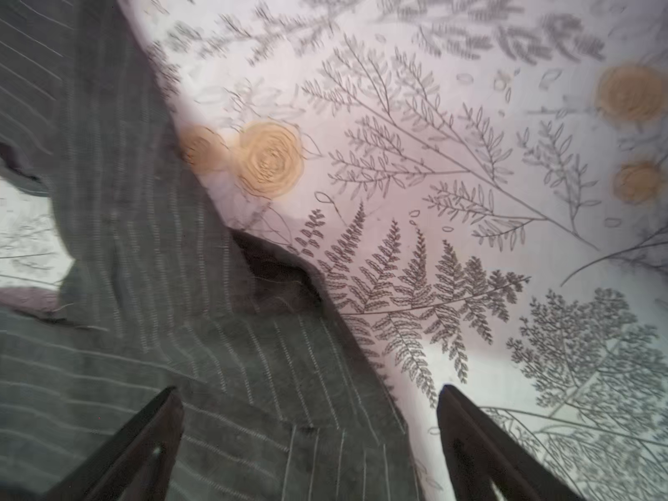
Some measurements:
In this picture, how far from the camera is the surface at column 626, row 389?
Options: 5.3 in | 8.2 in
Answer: 5.3 in
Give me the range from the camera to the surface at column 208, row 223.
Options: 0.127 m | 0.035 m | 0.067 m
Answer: 0.127 m
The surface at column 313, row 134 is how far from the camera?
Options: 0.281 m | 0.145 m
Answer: 0.145 m
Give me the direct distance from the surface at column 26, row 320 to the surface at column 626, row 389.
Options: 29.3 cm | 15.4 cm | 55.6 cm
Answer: 29.3 cm
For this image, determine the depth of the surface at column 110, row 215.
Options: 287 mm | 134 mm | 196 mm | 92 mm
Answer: 134 mm
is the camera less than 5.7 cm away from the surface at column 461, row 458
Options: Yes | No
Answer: No
